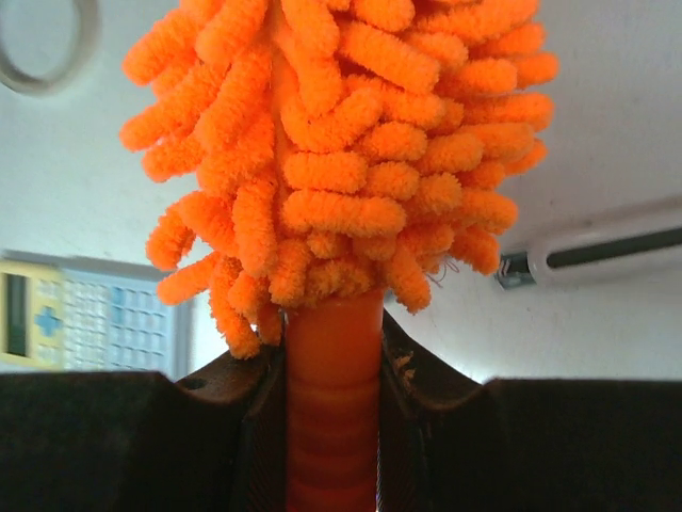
**For this image, determine the depth of point (395, 174).**
8.1 centimeters

**Does the camera see point (526, 205) at a greater distance than point (389, 226)?**
Yes

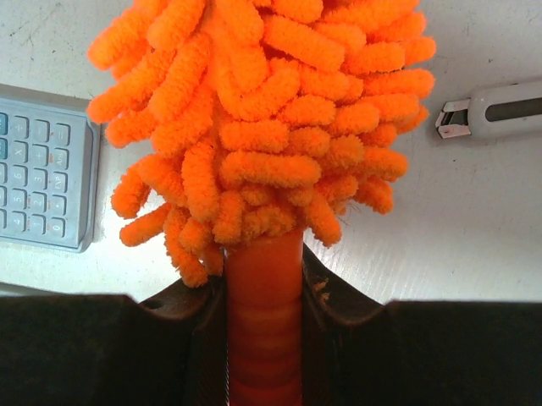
**For this image, determine the depth of point (468, 378).**
3.4 centimeters

**Does the camera see point (411, 246) at a greater distance than point (161, 118)?**
Yes

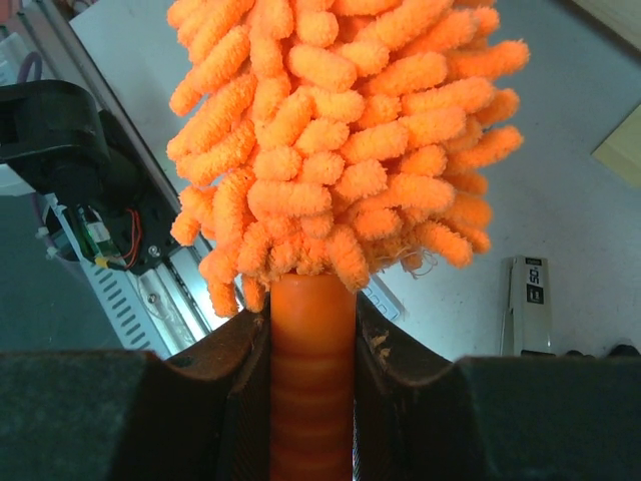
**For this image, determine the depth of point (527, 195).**
37.8 centimeters

**Does the camera see point (568, 336) at a greater distance than point (55, 397)?**
Yes

